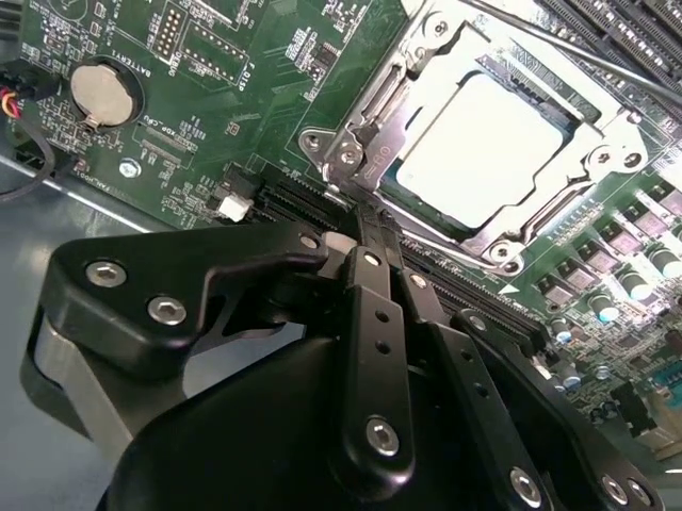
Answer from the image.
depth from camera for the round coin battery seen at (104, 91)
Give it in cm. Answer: 13.5 cm or so.
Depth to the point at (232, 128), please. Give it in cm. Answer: Depth: 14.5 cm.
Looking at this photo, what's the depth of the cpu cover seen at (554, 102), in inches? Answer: About 5.1 in.
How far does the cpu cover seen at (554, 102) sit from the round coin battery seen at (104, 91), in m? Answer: Just about 0.143 m.
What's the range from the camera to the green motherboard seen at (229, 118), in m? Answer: Estimated at 0.144 m.
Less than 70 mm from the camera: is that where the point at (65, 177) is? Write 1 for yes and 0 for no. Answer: 0
